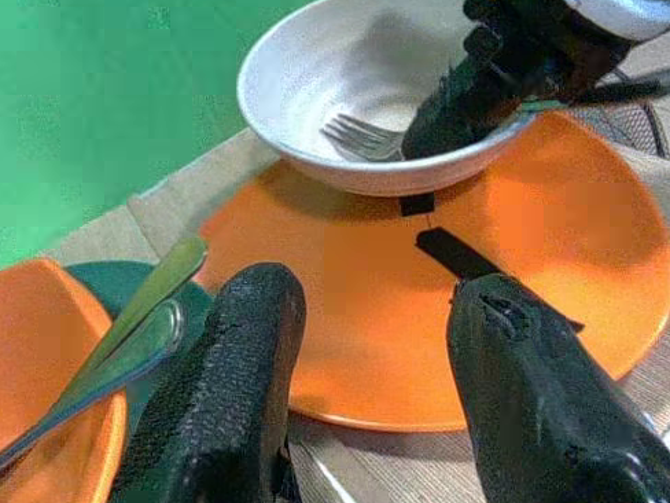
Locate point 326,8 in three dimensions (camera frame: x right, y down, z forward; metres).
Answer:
(-0.005, -0.138, 0.317)

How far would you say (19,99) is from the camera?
1.068 ft

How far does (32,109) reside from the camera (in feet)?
1.086

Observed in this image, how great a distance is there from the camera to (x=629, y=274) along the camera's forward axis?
22.9 centimetres

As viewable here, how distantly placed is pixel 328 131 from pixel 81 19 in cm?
15.9

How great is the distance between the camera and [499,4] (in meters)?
0.191

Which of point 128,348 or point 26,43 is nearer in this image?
point 128,348

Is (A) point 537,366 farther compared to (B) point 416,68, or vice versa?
(B) point 416,68

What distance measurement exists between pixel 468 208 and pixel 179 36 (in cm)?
21.7

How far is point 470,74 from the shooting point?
212mm

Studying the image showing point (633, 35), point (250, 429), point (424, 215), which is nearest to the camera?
point (250, 429)

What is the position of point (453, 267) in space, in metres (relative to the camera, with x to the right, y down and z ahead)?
(0.055, 0.007, 0.260)

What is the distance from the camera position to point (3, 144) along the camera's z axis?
33.1 centimetres

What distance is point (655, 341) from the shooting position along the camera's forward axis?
0.666 feet

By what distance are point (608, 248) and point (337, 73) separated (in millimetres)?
179

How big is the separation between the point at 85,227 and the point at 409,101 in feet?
0.757

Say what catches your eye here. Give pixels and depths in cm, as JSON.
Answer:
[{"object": "spoon", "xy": [62, 400], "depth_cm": 17.9}]

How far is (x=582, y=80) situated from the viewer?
0.198 metres
